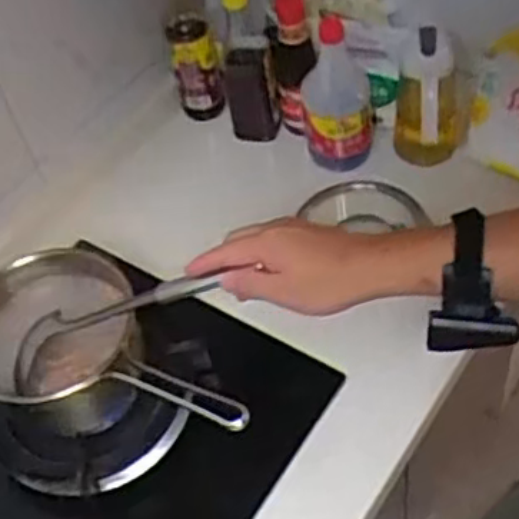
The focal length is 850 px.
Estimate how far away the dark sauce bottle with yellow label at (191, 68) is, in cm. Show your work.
Endpoints: (186, 14), (207, 119)
Actual size ~ 17.2 cm
Apparent size = sqrt((207 - 186)**2 + (119 - 14)**2) = 107 px
Depth = focal length * actual size / apparent size = 850 * 17.2 / 107 = 136.6 cm
